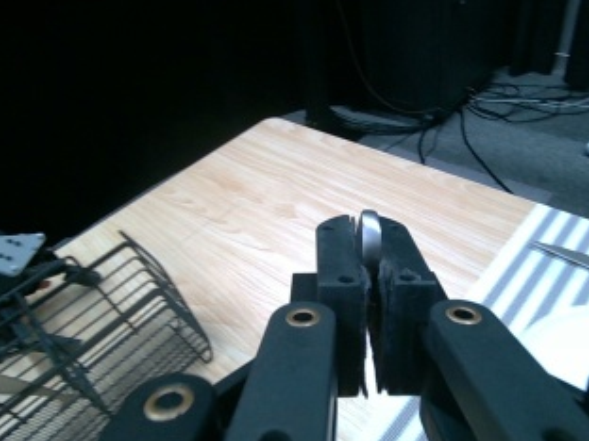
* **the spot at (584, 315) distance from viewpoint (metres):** 0.3
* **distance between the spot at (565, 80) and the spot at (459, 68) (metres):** 0.5
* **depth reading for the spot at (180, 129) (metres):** 1.5
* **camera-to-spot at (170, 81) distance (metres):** 1.4
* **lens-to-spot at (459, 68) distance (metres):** 1.7
